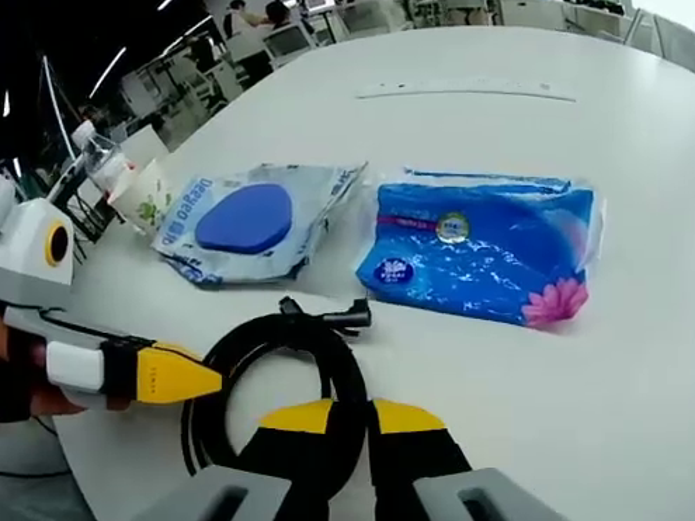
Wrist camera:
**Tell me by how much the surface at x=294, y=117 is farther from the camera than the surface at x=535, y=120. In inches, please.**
6.8 inches

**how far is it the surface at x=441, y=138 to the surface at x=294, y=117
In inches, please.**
9.7 inches

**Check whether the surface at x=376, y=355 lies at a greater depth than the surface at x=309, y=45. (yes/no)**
no

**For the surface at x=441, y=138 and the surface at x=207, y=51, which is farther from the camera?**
the surface at x=207, y=51

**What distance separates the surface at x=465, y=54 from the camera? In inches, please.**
16.2 inches

